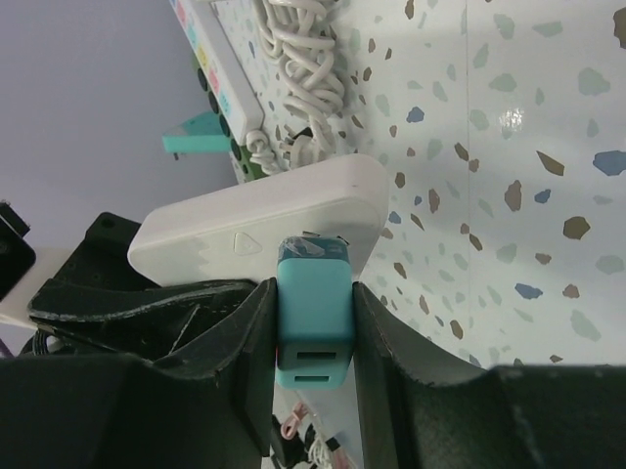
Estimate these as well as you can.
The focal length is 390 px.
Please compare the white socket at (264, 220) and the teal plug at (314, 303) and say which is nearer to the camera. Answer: The teal plug
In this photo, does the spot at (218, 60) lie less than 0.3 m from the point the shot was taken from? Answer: No
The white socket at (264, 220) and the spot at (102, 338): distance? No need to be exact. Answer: 0.12 m
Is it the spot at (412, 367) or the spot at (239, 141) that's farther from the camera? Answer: The spot at (239, 141)
